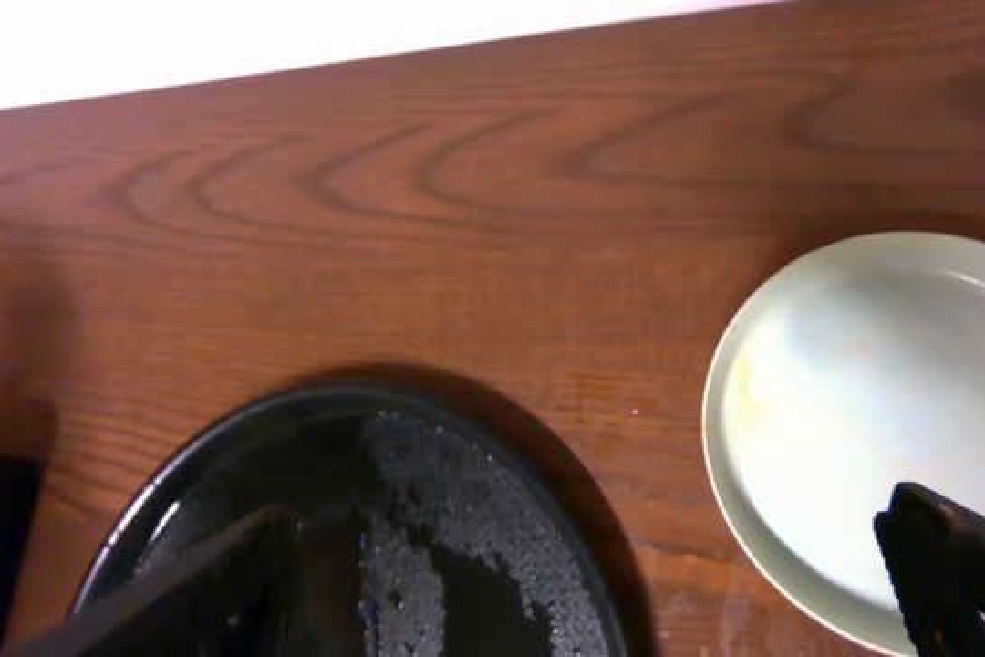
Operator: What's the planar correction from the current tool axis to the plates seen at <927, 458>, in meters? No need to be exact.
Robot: right: 0.16, down: 0.10
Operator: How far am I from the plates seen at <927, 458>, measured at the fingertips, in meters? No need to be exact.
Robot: 0.24
